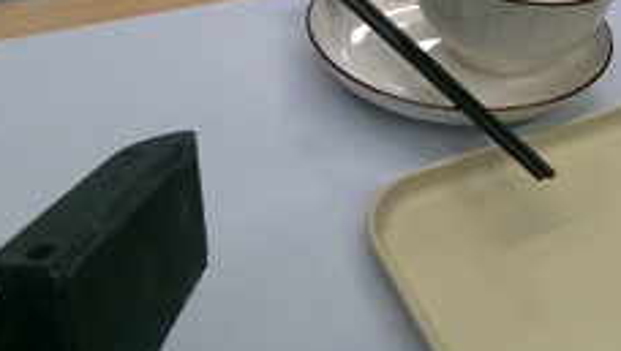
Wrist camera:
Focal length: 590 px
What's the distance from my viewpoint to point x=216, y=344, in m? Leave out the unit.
0.234
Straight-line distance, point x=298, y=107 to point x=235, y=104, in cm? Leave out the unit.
3.5
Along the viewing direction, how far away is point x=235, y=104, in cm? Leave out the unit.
33.9
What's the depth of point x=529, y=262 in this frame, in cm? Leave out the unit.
24.6
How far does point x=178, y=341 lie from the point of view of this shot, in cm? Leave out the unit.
23.5
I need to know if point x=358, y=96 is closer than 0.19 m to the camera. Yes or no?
No.
